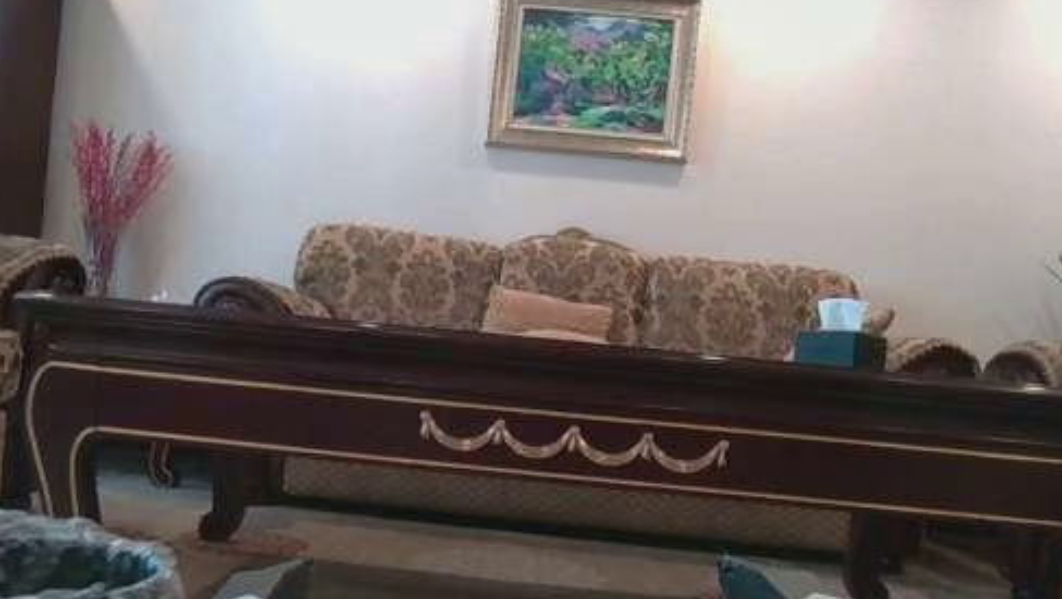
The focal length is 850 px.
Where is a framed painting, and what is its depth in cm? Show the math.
Location: (597, 62)
Endpoints: (497, 62), (692, 80)
Size in pixels = sqrt((692 - 497)^2 + (80 - 62)^2) = 196 px
Real size: about 77.8 cm
Depth = focal length * real size / size in pixels = 850 * 77.8 / 196 = 337.4 cm
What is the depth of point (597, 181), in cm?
339.6
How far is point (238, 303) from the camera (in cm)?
247.7
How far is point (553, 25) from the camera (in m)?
3.394
